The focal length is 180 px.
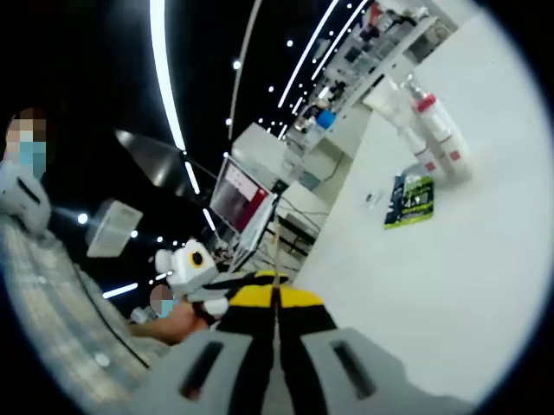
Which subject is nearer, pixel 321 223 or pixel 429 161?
pixel 429 161

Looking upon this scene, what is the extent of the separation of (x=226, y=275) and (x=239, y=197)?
0.501 m

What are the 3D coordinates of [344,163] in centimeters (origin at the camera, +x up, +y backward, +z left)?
(88.4, -353.6, -138.9)

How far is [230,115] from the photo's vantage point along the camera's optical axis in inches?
151.63

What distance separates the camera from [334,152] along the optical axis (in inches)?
152.89

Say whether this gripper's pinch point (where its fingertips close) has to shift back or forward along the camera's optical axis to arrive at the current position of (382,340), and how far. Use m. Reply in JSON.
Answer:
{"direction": "forward", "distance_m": 0.027}

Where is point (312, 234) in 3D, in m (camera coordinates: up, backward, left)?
(-0.357, -2.209, -0.430)

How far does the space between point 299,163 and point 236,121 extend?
212.0 cm

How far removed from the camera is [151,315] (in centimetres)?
369.5

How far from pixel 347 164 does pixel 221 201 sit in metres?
3.079

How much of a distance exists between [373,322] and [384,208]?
0.239 m

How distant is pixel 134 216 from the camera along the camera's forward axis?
88.30 inches

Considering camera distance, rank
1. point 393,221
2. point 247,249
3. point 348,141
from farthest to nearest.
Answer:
point 348,141 > point 247,249 > point 393,221

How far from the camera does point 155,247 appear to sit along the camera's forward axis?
13.348ft

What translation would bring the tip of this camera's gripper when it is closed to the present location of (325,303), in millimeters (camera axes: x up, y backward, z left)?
(-144, -197, -86)

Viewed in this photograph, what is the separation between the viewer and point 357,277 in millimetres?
294

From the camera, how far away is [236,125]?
182.25 inches

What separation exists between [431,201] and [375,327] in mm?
212

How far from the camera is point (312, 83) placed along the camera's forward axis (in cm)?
521.8

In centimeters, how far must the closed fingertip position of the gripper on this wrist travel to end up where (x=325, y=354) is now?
8.0

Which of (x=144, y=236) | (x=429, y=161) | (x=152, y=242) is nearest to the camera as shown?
(x=429, y=161)

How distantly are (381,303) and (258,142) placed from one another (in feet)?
16.893

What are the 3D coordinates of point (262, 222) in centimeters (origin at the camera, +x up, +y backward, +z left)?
(-5.2, -56.5, 4.6)

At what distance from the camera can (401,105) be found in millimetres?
178

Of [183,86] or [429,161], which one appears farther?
[183,86]

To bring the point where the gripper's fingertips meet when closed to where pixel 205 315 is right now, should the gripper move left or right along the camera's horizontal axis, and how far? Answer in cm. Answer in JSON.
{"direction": "left", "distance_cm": 13.2}

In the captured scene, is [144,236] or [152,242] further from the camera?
[152,242]
